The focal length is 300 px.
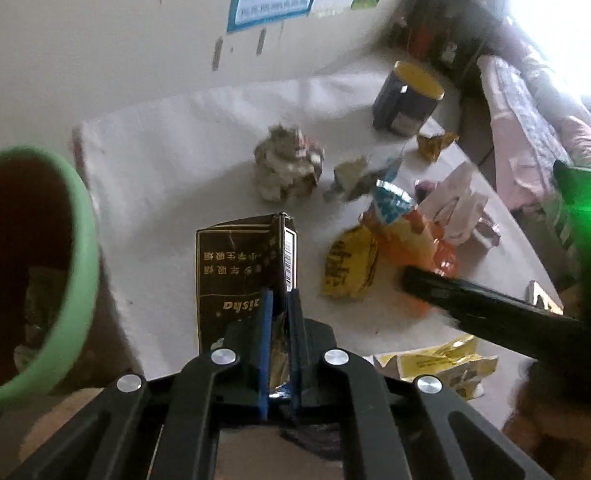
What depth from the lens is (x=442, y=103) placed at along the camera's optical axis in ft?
5.172

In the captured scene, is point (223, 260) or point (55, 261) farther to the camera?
point (55, 261)

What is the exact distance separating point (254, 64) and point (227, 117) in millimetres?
544

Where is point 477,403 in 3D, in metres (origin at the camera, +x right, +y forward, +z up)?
(0.189, 0.233, -0.169)

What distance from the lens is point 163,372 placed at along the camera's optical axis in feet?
0.584

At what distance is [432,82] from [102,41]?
50.7 centimetres

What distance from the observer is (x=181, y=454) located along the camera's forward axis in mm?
44

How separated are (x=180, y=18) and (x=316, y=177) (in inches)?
17.21

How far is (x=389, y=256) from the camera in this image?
262 mm

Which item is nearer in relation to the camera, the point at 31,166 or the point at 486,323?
the point at 486,323

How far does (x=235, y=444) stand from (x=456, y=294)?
16.9 cm

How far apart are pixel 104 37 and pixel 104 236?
0.342m

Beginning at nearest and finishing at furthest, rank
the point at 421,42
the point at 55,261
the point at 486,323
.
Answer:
the point at 486,323, the point at 55,261, the point at 421,42

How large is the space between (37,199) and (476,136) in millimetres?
1365

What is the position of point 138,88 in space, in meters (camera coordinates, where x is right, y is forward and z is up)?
(-0.288, 0.449, 0.279)

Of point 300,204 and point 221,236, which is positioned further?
point 300,204

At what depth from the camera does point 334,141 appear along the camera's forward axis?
35.0cm

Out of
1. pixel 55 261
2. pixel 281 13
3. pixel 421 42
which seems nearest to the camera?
pixel 55 261

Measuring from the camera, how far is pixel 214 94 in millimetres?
334

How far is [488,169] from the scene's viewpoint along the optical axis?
0.732 meters

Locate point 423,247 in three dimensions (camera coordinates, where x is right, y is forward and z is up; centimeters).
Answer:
(11.2, 24.6, -0.8)

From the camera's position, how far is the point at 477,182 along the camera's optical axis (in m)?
0.415

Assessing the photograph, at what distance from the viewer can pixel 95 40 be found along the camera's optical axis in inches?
11.61
